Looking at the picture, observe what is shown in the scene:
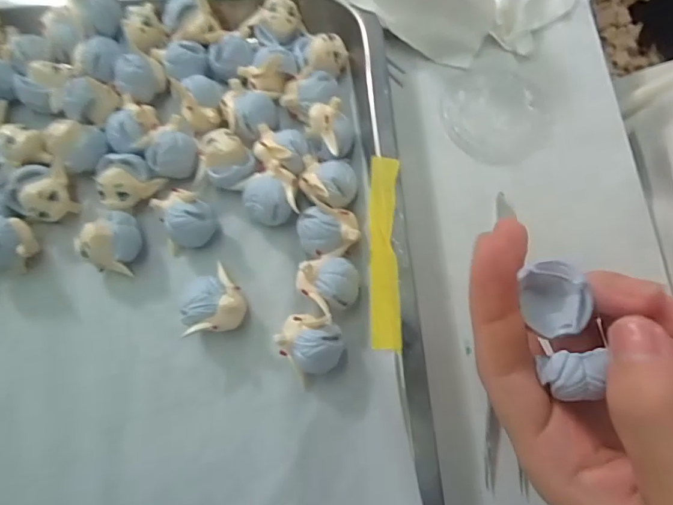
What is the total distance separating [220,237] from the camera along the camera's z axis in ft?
0.746

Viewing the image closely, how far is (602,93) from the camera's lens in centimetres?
25.9

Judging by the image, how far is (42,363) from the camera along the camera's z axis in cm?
20.8

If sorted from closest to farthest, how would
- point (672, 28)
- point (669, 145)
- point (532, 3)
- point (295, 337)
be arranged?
point (295, 337)
point (669, 145)
point (532, 3)
point (672, 28)

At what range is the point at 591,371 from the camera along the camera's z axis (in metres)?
0.130

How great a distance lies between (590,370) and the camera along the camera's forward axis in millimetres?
130

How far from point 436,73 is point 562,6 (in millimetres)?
91

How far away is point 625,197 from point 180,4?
0.826ft

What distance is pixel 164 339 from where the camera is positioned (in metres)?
0.213

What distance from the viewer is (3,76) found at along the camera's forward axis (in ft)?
0.770

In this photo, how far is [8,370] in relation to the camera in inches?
8.16

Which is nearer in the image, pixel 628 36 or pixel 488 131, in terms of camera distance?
pixel 488 131

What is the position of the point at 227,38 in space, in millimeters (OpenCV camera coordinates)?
(-57, -112, 238)

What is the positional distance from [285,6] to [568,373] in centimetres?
21.9

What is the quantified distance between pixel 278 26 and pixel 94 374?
0.644 ft

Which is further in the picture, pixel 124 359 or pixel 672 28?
pixel 672 28

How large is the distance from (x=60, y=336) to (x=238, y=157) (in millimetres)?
118

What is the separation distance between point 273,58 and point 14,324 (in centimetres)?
17.9

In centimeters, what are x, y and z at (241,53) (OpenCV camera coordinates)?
(-5.0, -10.4, 23.9)

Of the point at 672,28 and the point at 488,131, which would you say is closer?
the point at 488,131

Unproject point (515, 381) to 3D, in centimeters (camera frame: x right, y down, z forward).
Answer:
(5.4, 3.9, 13.7)

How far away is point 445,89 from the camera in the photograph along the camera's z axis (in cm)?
25.7

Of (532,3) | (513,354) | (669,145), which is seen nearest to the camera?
(513,354)
